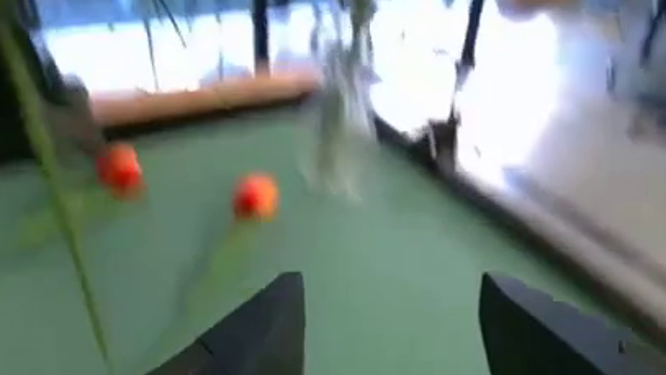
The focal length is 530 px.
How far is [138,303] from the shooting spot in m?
0.371

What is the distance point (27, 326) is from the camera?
350 mm

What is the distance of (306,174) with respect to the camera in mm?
495

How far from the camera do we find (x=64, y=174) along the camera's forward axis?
47.8 cm

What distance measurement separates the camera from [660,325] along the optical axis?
1.195 ft

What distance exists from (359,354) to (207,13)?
2868 mm

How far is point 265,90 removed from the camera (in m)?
0.654

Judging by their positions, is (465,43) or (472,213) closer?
(472,213)

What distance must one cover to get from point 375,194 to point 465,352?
0.194 meters

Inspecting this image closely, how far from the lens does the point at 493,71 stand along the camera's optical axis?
334.4cm

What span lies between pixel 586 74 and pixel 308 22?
1827mm

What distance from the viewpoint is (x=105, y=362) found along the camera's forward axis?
32.9 cm

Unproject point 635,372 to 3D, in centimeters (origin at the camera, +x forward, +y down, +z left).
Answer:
(6.4, 2.3, -3.8)

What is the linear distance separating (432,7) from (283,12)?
113.9cm

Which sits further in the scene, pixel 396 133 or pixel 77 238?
pixel 396 133

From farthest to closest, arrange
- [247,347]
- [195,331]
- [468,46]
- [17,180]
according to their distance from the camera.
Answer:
1. [468,46]
2. [17,180]
3. [195,331]
4. [247,347]

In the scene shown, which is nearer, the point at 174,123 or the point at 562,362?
the point at 562,362

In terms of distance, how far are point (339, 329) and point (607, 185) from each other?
2.231m

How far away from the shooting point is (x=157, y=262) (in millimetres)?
408

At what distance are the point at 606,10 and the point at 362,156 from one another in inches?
196.11

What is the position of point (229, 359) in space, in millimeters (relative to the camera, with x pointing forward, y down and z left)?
(68, 22, 13)

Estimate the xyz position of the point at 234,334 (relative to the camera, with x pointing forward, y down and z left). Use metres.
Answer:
(0.075, 0.021, 0.014)

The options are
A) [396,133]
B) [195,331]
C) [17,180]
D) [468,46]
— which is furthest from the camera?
[468,46]
